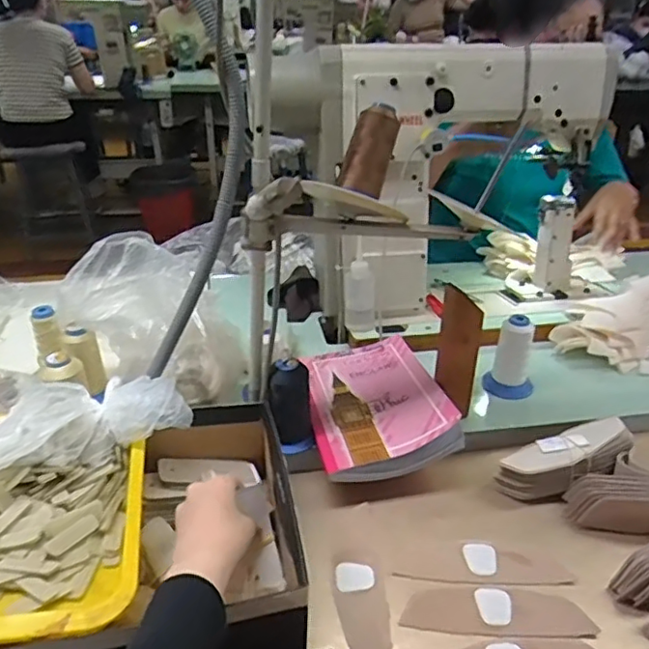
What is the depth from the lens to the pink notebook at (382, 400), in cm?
78.0
